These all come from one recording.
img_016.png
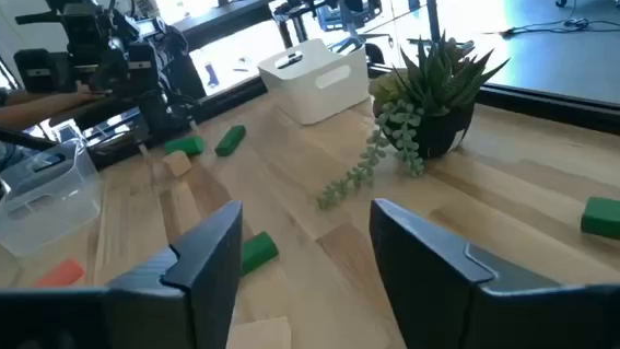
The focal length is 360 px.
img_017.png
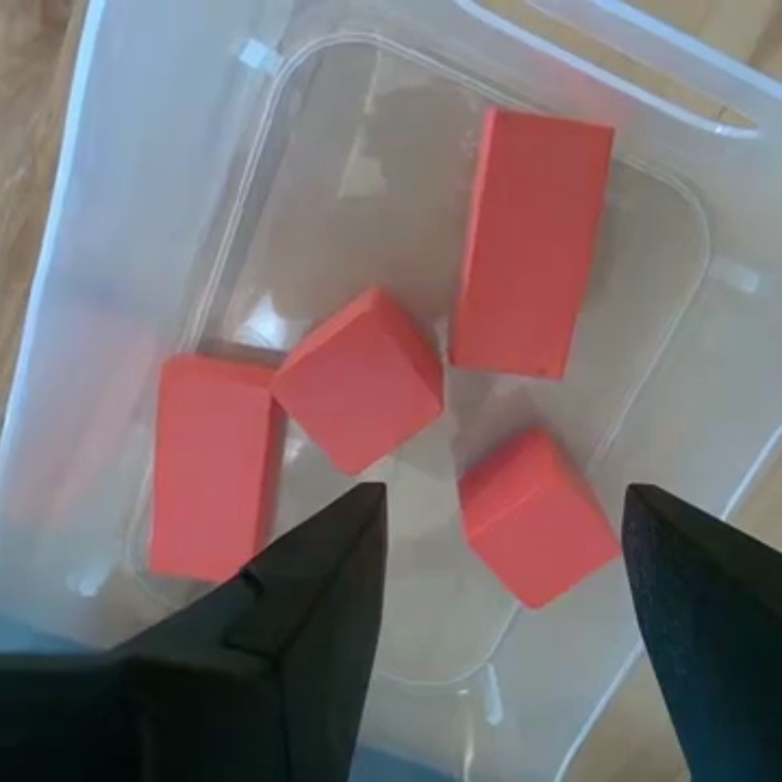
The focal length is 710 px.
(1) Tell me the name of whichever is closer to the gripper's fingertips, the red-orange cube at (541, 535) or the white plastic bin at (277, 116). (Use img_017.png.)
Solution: the red-orange cube
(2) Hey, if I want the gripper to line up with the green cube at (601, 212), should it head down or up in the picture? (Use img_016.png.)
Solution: down
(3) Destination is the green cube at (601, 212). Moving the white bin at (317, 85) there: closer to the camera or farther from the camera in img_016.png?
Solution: closer
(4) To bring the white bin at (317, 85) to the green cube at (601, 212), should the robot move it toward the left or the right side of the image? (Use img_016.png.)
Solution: right
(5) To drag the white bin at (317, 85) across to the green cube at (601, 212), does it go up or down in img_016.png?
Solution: down
